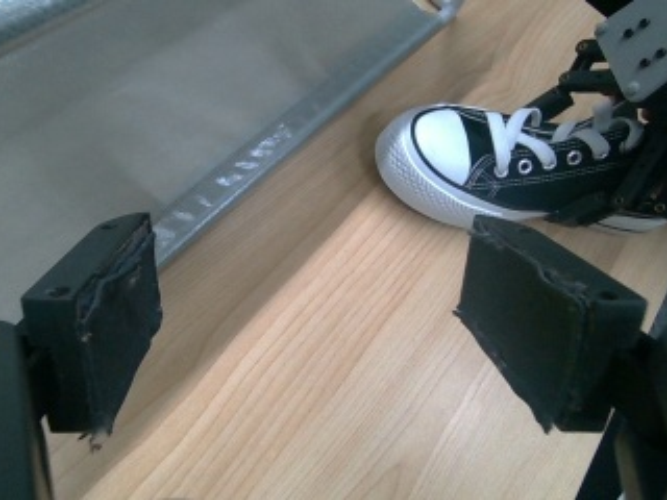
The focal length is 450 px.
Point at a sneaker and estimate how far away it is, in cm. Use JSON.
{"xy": [472, 161], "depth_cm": 29.4}
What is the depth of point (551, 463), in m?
0.282
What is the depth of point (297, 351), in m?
0.268
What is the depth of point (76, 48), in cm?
30.4
